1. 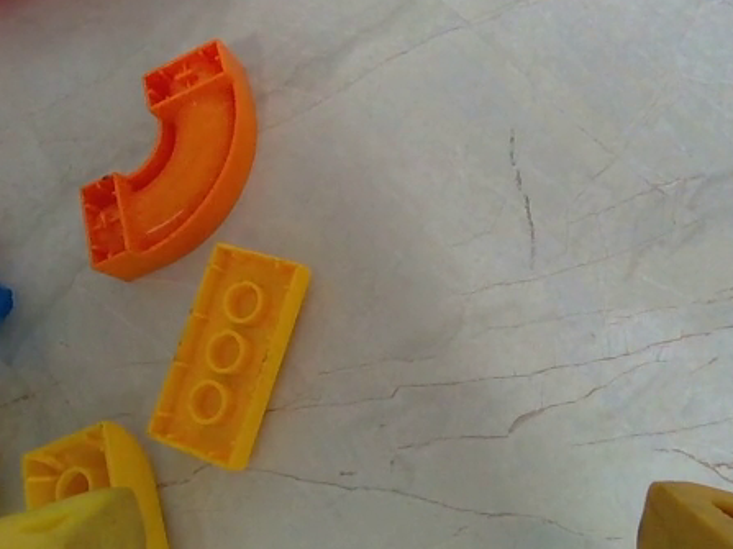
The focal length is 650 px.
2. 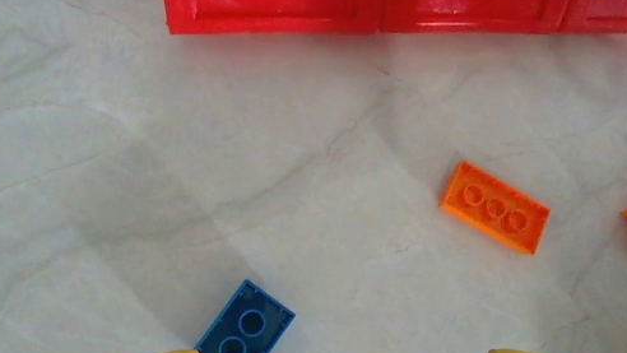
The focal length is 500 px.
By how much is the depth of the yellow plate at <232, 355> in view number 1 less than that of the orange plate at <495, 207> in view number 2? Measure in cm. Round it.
11 centimetres.
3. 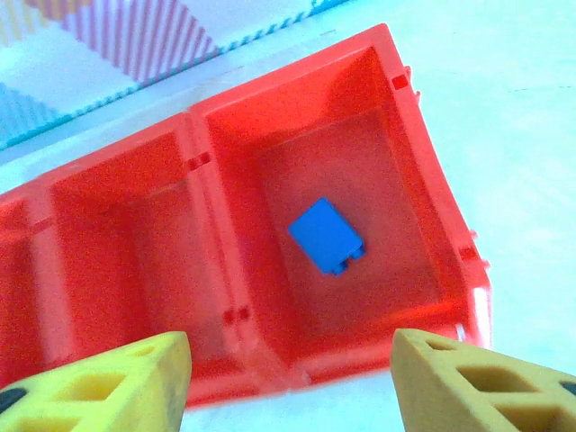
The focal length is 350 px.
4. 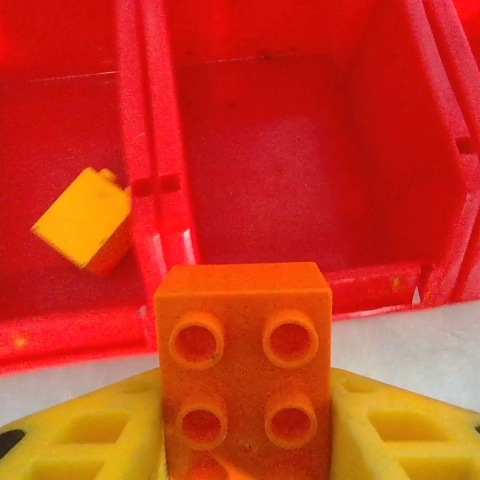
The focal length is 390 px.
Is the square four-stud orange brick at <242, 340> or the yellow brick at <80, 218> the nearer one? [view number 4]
The square four-stud orange brick.
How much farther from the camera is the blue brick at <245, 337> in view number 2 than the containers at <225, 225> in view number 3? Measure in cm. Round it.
6 centimetres.
